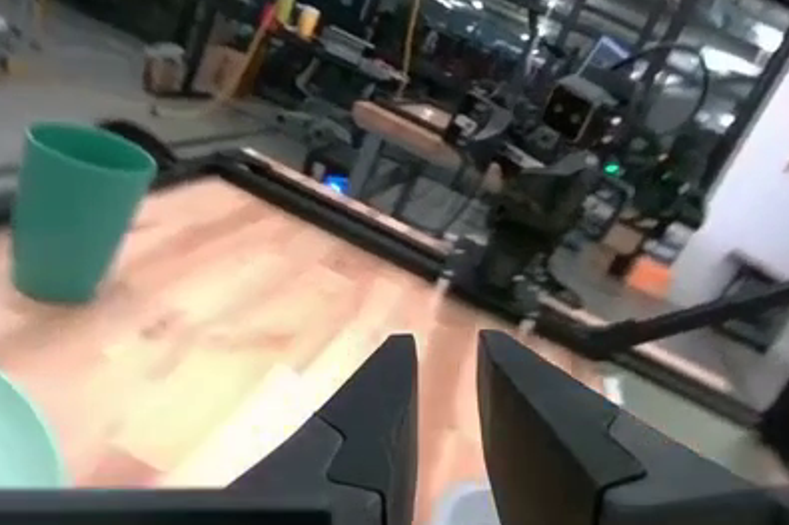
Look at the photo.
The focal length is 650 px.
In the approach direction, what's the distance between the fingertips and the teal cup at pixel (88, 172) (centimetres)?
The teal cup at pixel (88, 172): 27.9 cm.
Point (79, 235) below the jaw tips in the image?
No.
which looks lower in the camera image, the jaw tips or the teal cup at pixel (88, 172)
In the camera image, the jaw tips appear lower than the teal cup at pixel (88, 172).
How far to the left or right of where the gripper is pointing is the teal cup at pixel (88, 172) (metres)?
Estimate: 0.188 m to the left.
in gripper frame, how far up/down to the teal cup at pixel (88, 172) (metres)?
It's 0.034 m down in the gripper's frame.
